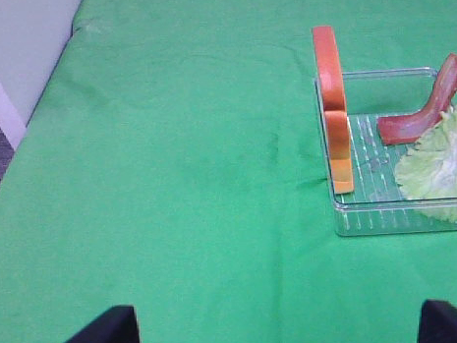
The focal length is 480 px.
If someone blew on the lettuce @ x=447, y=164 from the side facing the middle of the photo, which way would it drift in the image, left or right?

right

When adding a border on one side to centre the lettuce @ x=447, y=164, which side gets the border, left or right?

right

